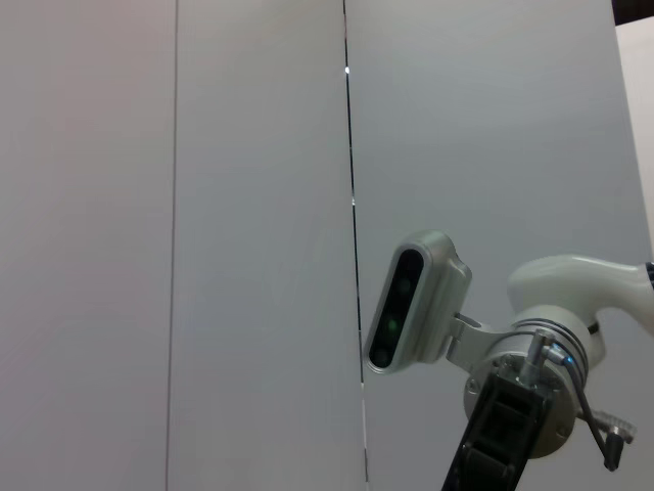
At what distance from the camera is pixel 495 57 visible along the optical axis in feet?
2.996

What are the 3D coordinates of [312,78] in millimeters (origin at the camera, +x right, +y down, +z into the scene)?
(-12, -253, 929)

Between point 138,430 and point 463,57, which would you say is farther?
point 463,57

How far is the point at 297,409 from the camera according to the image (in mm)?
780

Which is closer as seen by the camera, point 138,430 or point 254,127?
point 138,430

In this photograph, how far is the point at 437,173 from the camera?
3.065 feet

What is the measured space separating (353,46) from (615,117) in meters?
0.433

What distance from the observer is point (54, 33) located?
51.4cm

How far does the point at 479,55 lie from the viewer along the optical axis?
3.039 ft

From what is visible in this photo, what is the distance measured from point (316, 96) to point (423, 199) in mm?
223

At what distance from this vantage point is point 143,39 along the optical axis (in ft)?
2.006

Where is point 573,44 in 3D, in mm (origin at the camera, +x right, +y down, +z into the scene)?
(346, -278, 859)

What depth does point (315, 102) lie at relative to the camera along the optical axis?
926 millimetres

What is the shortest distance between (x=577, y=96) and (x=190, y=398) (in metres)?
0.634

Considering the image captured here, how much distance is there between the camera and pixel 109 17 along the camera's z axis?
574 millimetres

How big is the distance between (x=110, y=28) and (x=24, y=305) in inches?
10.60

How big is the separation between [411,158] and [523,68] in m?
0.201

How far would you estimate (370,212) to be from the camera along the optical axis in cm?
98.2

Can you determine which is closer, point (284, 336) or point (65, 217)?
point (65, 217)

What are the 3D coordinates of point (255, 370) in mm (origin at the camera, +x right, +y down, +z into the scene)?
(-73, 140, 711)

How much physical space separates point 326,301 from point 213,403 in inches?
11.14
